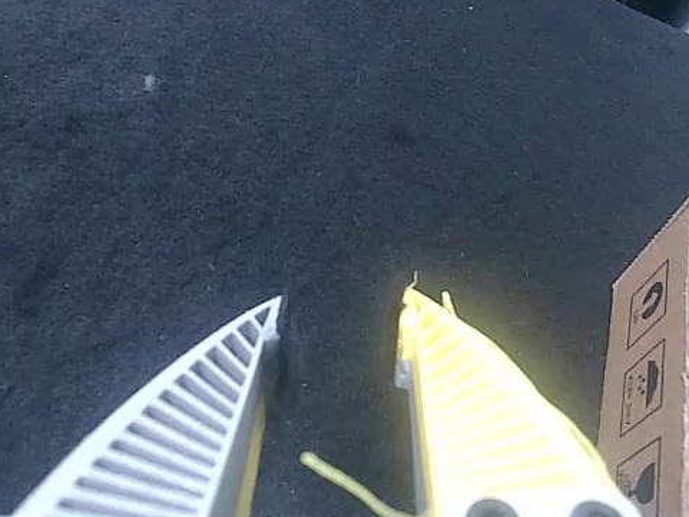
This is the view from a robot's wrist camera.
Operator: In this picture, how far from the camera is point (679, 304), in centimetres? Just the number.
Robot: 19.0
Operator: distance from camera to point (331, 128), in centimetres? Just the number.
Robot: 26.8
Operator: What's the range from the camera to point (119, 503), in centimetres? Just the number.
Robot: 8.7
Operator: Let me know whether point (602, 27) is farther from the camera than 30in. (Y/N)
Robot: N
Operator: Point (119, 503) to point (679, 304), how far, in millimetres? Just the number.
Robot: 165
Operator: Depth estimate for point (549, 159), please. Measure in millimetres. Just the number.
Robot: 284
